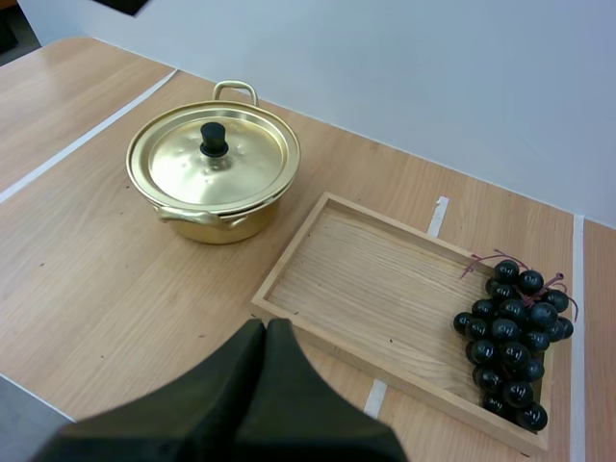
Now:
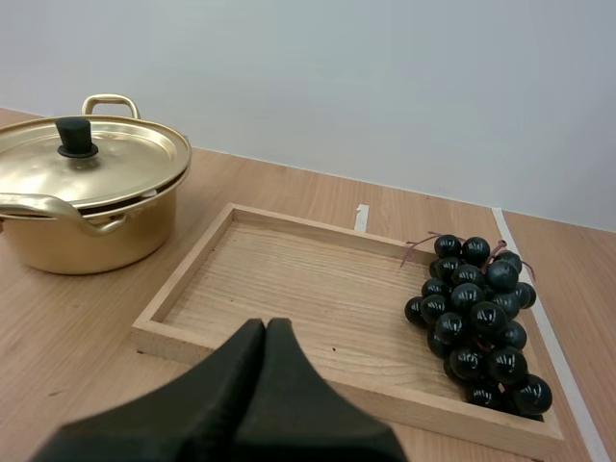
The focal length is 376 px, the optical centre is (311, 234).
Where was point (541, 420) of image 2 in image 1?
[534, 433]
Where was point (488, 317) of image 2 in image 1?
[515, 354]
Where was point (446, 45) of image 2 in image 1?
[566, 58]
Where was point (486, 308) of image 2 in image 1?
[515, 348]
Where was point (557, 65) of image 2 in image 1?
out of view
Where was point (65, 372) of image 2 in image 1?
[207, 322]
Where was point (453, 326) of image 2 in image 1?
[486, 352]
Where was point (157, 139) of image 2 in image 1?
[273, 131]
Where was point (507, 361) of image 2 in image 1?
[518, 391]
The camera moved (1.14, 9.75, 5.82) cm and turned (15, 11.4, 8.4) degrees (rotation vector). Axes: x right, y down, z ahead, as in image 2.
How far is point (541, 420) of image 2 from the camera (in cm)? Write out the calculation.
Match in image 1: (534, 433)
Lens distortion: small
Without the rotation = (534, 433) rotated by (-15, -11.4, -8.4) degrees = (506, 515)
Shift in y = 515 - 420 = 95 px
Pixels from centre = 515 - 234 = 281 px
Depth = (focal length * move down - pixels from centre * move ahead) / shift = (376 * 9.75 - 281 * 5.82) / 95 = (3666 - 1635.42) / 95 = 2030.58 / 95 = 21.4 cm
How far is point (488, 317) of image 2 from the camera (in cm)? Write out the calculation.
Match in image 1: (515, 354)
Lens distortion: small
Without the rotation = (515, 354) rotated by (-15, -11.4, -8.4) degrees = (465, 429)
Shift in y = 429 - 317 = 112 px
Pixels from centre = 429 - 234 = 195 px
Depth = (focal length * move down - pixels from centre * move ahead) / shift = (376 * 9.75 - 195 * 5.82) / 112 = (3666 - 1134.9) / 112 = 2531.1 / 112 = 22.6 cm
